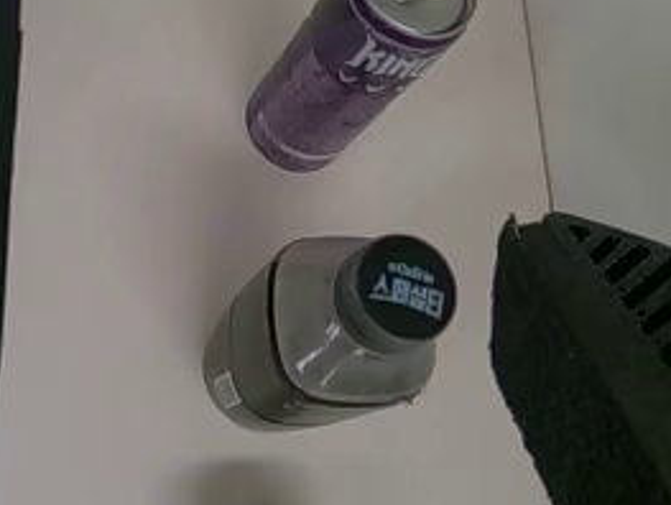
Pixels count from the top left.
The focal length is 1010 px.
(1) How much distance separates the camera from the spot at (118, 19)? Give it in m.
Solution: 0.523 m
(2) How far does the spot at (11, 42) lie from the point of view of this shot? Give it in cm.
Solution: 49.6 cm
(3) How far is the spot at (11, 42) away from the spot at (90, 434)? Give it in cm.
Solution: 20.3 cm
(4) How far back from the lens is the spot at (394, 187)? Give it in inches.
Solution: 21.8 in
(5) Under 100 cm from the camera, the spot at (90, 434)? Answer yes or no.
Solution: yes
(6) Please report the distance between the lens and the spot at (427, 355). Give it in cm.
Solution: 38.1 cm
